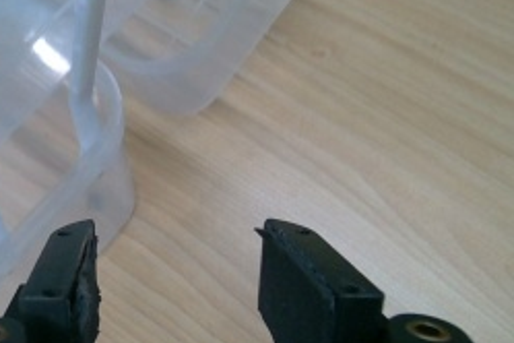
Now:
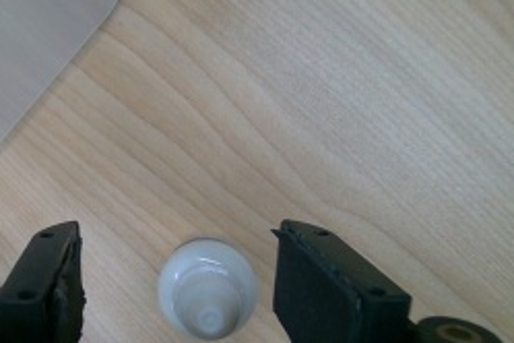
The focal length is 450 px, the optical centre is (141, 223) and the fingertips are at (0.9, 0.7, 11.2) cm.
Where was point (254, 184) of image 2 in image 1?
[233, 331]
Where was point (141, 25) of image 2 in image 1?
[147, 228]
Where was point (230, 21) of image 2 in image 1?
[205, 224]
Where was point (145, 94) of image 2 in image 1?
[152, 272]
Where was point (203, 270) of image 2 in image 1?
out of view
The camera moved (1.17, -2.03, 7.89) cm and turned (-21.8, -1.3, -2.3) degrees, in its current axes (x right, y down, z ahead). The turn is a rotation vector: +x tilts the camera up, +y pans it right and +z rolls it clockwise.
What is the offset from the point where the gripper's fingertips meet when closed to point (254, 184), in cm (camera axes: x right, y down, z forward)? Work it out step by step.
Same point in image 1: (233, 331)
Lens distortion: small
With the camera's turn undone = (233, 331) rotated by (21.8, 1.3, 2.3) degrees = (241, 161)
Shift in y = 161 - 184 = -23 px
Pixels from centre = 161 - 223 = -62 px
Depth = (focal length * move down - pixels from centre * move ahead) / shift = (450 * (-2.03) - (-62) * 7.89) / (-23) = (-913.5 - (-489.18)) / (-23) = -424.32 / (-23) = 18.4 cm
Right of the camera = (x - centre x) * depth / focal length = (254 - 141) * 18.4 / 450 = 4.6 cm
Down from the camera = (y - centre y) * depth / focal length = (184 - 223) * 18.4 / 450 = -1.6 cm
Offset = (right, down, depth) - fingertips = (4.6, -1.6, 18.4) - (0.9, 0.7, 11.2) = (3.7, -2.3, 7.2) cm
Between the fingers? no
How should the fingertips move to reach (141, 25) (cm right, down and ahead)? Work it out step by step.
Same point in image 1: (147, 228)
Lens distortion: small
With the camera's turn undone = (147, 228) rotated by (21.8, 1.3, 2.3) degrees = (162, 49)
Shift in y = 49 - 25 = 24 px
Pixels from centre = 49 - 223 = -174 px
Depth = (focal length * move down - pixels from centre * move ahead) / shift = (450 * (-2.03) - (-174) * 7.89) / 24 = (-913.5 - (-1372.86)) / 24 = 459.36 / 24 = 19.1 cm
Right of the camera = (x - centre x) * depth / focal length = (141 - 141) * 19.1 / 450 = 0.0 cm
Down from the camera = (y - centre y) * depth / focal length = (25 - 223) * 19.1 / 450 = -8.4 cm
Offset = (right, down, depth) - fingertips = (0.0, -8.4, 19.1) - (0.9, 0.7, 11.2) = (-0.9, -9.1, 7.9) cm
Between the fingers? no
